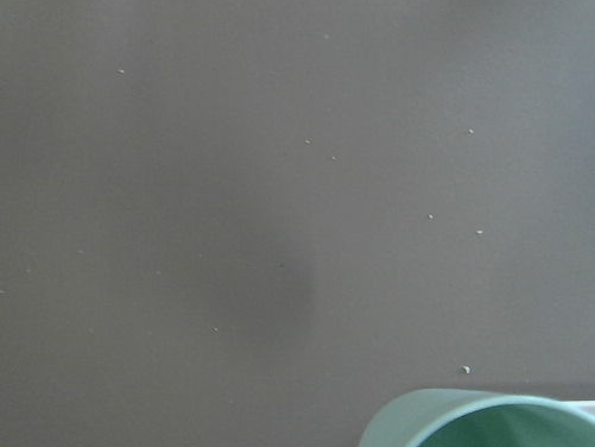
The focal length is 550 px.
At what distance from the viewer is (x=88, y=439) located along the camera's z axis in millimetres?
285

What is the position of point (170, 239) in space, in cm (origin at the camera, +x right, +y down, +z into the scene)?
(-6.9, 0.9, 30.2)

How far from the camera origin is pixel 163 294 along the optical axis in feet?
0.979

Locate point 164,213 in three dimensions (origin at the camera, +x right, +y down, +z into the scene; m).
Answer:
(-0.072, -0.005, 0.304)

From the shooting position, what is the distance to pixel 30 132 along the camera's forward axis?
0.301 metres

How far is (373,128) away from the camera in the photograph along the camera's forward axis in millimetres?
325

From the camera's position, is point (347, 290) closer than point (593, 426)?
No

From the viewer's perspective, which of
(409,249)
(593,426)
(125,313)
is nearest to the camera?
(593,426)

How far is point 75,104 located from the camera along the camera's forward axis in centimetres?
30.5

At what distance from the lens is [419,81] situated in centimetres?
33.3

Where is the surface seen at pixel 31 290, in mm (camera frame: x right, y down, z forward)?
(-137, 35, 291)

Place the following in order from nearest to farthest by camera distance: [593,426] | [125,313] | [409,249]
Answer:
[593,426] → [125,313] → [409,249]

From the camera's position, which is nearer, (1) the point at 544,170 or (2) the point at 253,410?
(2) the point at 253,410

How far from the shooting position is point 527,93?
341 mm

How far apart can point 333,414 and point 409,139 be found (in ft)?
0.536

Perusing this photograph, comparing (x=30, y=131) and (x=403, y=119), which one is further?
(x=403, y=119)

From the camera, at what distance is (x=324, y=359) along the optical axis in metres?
0.304

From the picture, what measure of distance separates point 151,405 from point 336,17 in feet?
0.798

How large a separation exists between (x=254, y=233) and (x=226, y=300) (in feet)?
0.130

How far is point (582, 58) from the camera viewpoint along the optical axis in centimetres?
34.9

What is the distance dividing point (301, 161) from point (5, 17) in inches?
7.00

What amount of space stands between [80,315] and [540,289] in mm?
261

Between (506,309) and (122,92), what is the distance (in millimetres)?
252
